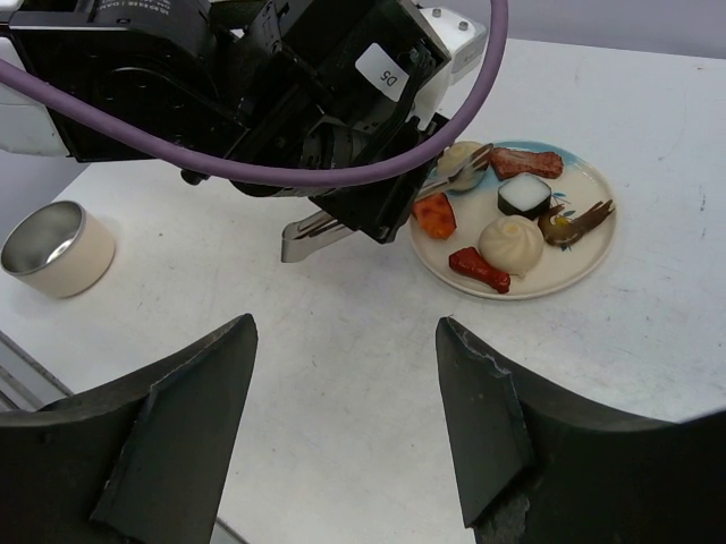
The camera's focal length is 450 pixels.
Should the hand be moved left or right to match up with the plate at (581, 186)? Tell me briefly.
The answer is right.
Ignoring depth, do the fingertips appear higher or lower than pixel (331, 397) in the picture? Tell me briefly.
In the picture, the fingertips appear higher than pixel (331, 397).
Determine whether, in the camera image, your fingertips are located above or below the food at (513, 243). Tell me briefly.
In the camera image, the fingertips are below the food at (513, 243).
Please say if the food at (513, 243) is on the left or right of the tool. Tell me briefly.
The food at (513, 243)? right.
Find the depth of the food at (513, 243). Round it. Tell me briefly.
About 16 inches.
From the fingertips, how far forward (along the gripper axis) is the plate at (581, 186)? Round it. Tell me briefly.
12 inches.
